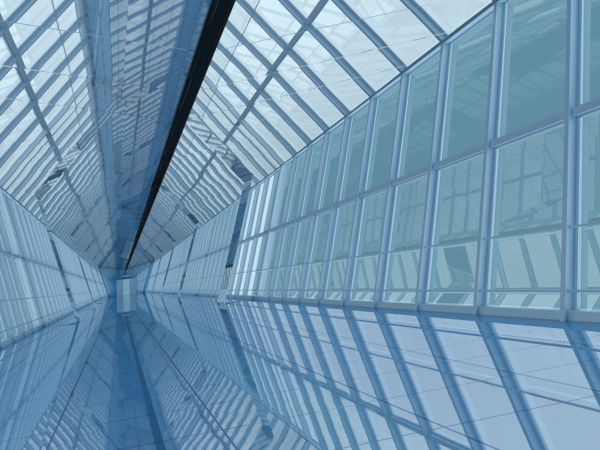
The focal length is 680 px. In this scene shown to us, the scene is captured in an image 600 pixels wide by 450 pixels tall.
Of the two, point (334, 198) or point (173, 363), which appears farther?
point (334, 198)

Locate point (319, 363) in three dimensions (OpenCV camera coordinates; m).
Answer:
(0.18, 1.22, 6.94)

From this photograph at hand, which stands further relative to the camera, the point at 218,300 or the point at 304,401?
the point at 218,300

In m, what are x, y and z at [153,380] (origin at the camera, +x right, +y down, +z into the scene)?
(-1.39, 1.41, 7.29)

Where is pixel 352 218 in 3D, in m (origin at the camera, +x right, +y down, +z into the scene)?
(2.39, -0.35, 32.44)

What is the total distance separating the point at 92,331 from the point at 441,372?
1362 centimetres

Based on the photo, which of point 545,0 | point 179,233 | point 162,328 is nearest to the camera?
point 162,328

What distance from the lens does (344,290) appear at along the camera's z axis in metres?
15.5

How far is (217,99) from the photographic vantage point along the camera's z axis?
11351 millimetres

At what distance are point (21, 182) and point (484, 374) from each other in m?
19.3

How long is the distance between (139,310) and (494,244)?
59.1 ft

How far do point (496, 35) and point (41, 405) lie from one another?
7.65m

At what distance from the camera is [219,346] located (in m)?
9.95

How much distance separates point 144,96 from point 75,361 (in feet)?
12.5

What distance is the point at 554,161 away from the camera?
41.4 meters

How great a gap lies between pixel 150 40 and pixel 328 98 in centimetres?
686

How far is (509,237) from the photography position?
37.5 m

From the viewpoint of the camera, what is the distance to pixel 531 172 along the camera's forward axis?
39931 millimetres

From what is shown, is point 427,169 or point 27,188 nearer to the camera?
point 427,169

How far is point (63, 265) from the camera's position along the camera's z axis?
44.7 meters

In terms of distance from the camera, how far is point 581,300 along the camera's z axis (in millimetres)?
40532

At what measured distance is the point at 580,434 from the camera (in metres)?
3.45

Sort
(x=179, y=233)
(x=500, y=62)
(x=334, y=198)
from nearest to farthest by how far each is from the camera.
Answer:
(x=500, y=62), (x=334, y=198), (x=179, y=233)
